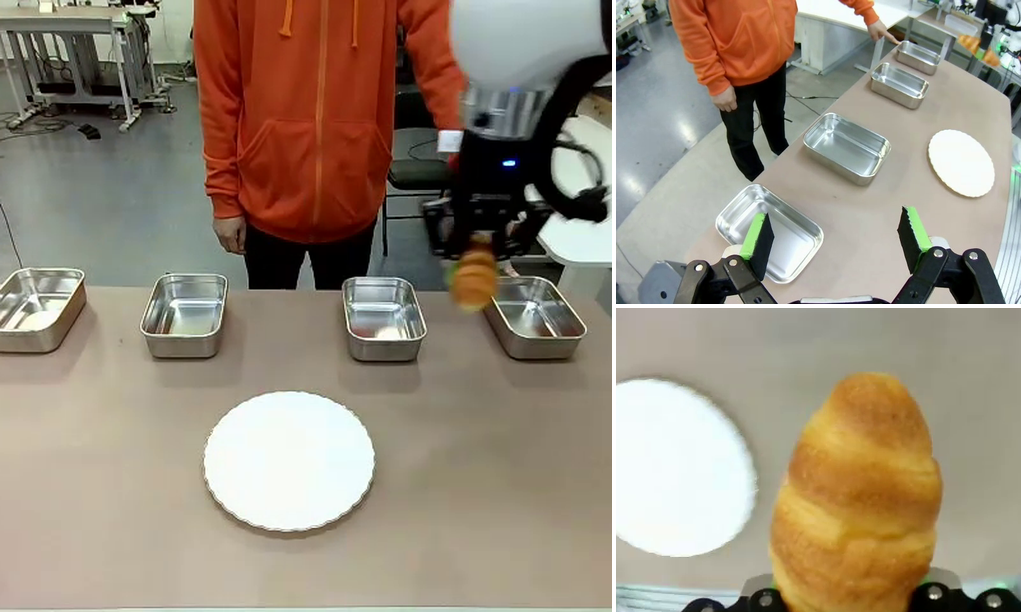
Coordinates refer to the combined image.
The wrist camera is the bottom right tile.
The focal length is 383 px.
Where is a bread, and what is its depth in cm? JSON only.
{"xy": [858, 514], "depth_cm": 9.3}
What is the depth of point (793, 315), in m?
0.33
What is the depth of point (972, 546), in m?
0.45
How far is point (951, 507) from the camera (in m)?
0.42
